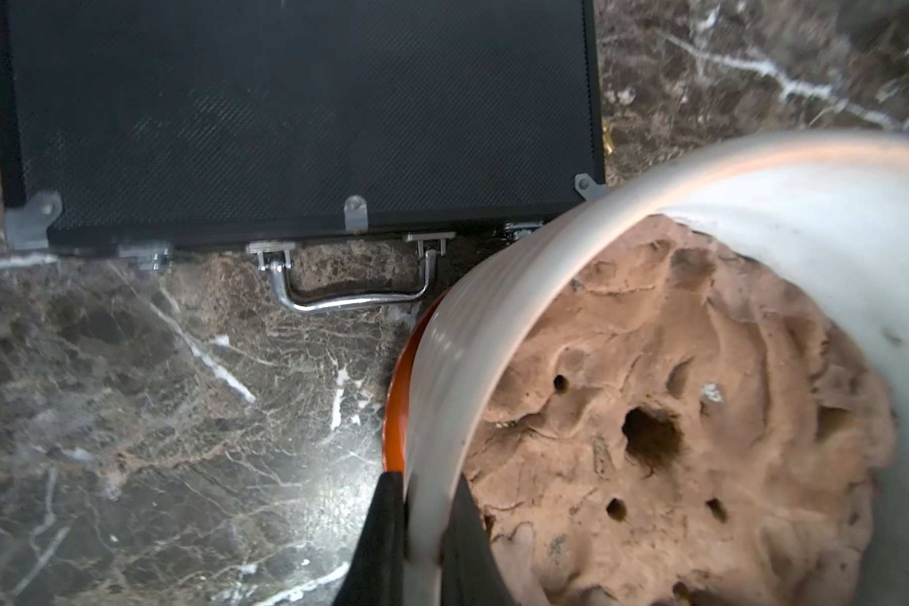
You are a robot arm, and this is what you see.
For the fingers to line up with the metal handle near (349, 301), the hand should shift 0.05 m to the left.
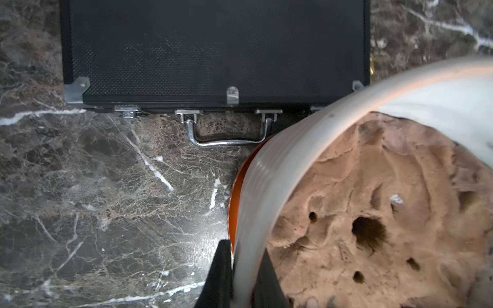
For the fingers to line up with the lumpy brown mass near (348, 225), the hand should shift 0.07 m to the right.
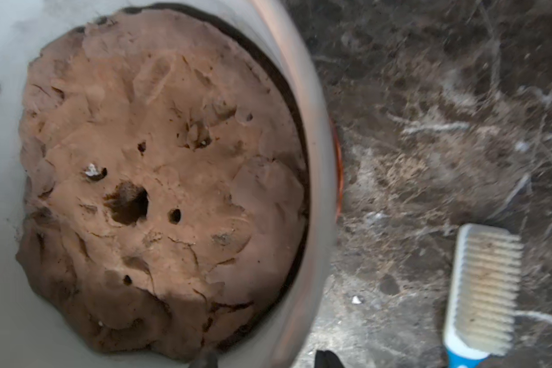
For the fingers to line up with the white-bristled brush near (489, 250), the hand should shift 0.17 m to the right.
